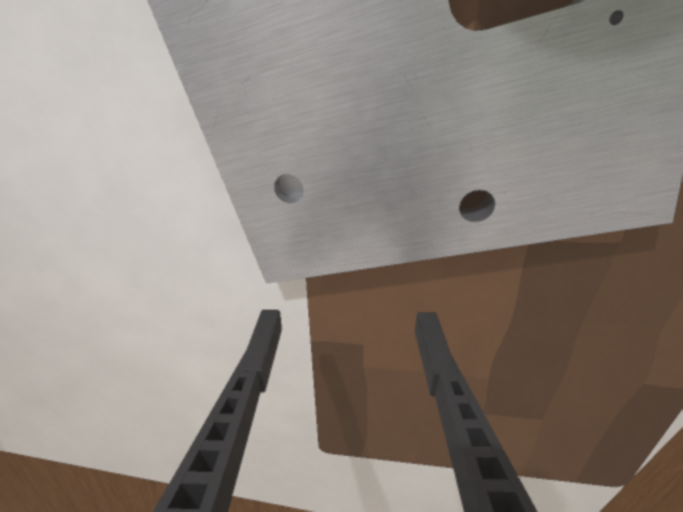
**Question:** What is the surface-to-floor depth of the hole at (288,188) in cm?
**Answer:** around 0.9 cm

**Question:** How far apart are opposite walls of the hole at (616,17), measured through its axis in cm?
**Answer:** around 0.4 cm

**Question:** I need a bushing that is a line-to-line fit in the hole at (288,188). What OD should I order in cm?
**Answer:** around 1.5 cm

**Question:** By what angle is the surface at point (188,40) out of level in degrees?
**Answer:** around 0°

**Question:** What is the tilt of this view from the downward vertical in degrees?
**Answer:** around 30°

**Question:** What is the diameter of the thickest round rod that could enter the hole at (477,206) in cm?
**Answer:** around 1.6 cm

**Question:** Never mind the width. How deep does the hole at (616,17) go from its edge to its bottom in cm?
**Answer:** around 0.5 cm

